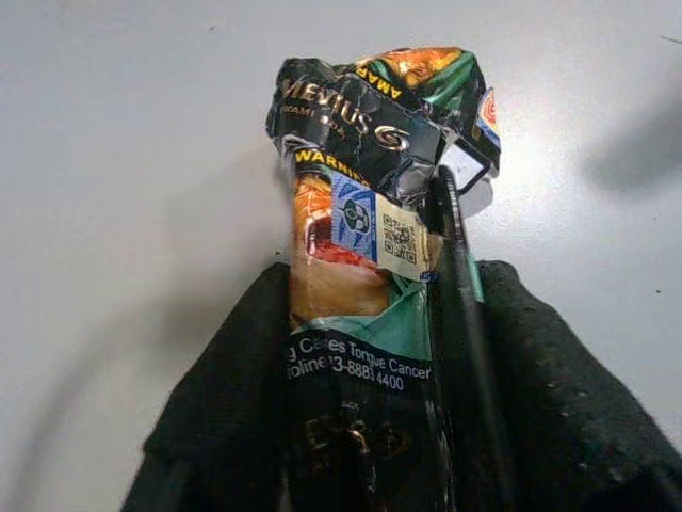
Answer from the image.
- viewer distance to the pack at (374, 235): 10 cm
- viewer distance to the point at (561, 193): 12 cm
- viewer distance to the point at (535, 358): 7 cm
